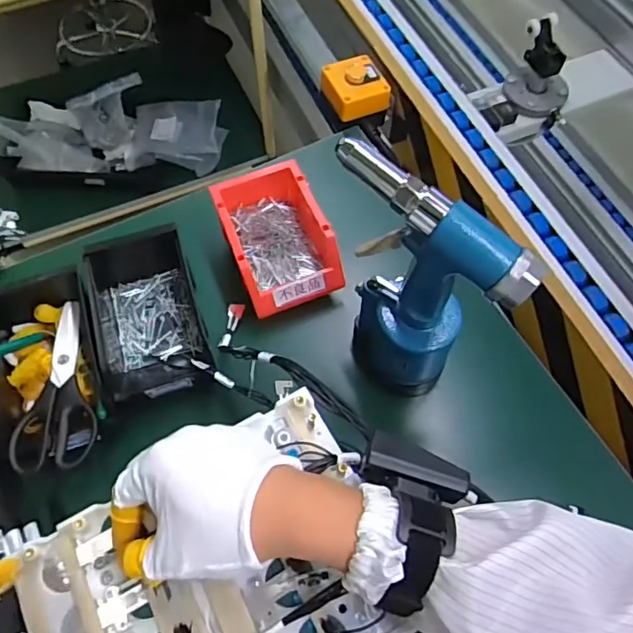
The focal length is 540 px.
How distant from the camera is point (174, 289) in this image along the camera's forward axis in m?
0.64

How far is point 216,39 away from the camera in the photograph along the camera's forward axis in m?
1.99

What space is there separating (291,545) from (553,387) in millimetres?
411

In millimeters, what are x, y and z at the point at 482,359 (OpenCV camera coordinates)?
(218, 57, 710)

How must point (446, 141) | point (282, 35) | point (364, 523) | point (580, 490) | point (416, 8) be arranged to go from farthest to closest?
point (416, 8)
point (282, 35)
point (446, 141)
point (580, 490)
point (364, 523)

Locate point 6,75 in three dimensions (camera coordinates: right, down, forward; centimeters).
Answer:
(-130.3, -101.3, 227.0)

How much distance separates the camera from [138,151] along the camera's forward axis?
1.61m

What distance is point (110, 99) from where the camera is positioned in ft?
5.00

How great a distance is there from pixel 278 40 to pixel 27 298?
3.870ft

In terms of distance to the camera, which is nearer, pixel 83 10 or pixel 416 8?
pixel 416 8

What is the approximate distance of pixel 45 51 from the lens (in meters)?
2.26

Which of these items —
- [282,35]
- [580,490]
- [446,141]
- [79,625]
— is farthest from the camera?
[282,35]

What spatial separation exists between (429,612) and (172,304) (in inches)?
17.29

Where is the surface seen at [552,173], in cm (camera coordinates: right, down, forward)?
(57.1, -34.5, 130.7)

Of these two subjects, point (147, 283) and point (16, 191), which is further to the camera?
point (16, 191)

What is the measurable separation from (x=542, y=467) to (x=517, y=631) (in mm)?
411

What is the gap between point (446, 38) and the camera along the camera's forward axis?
153.1 cm

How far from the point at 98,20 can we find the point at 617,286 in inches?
81.67

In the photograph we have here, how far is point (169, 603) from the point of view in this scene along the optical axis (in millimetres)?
357

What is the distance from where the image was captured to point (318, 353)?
2.021ft

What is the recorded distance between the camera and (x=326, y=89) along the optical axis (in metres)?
0.77

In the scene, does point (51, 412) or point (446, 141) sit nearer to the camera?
point (51, 412)

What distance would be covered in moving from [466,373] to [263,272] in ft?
1.04
